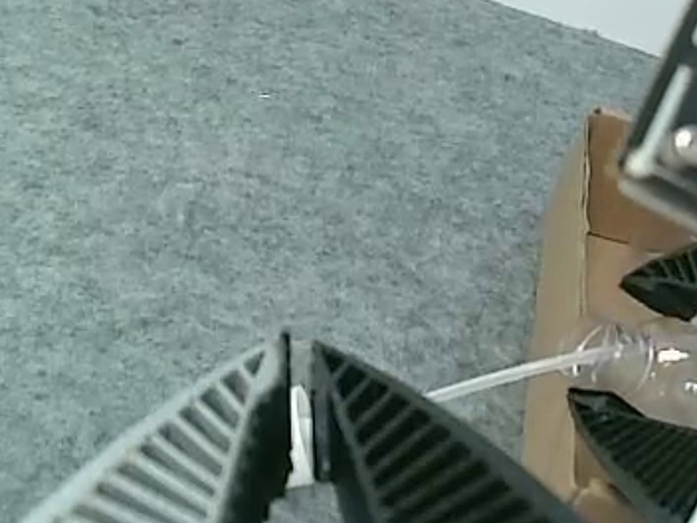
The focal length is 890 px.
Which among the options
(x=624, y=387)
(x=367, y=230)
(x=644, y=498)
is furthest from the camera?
(x=367, y=230)

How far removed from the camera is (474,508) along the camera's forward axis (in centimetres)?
9.2

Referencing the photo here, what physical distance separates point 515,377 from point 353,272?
6.3 cm

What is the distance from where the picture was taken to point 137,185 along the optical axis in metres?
0.299

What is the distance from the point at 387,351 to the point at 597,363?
67 millimetres

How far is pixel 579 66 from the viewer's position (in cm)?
42.1

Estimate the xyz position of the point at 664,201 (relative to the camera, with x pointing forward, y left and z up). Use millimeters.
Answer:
(81, -29, 6)

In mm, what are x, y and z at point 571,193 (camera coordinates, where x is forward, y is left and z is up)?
(288, -73, 22)

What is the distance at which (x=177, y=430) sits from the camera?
4.25 inches

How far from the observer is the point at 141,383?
0.243 metres

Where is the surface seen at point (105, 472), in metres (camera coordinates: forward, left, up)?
(0.101, 0.026, -0.023)

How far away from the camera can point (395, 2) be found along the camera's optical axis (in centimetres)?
42.6

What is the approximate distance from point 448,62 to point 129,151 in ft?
0.518

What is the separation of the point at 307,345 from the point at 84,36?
0.578ft

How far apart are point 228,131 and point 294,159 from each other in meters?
0.027

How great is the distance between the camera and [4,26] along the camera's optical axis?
0.350 m

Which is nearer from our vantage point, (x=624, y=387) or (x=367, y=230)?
(x=624, y=387)

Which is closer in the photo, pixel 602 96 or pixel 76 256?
pixel 76 256

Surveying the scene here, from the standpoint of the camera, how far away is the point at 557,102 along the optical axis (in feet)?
1.287

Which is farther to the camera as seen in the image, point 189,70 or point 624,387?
point 189,70

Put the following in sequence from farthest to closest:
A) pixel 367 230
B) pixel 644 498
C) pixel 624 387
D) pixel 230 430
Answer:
pixel 367 230
pixel 624 387
pixel 644 498
pixel 230 430

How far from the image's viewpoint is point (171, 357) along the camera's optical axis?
0.251 m

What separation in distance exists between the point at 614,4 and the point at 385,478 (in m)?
0.392
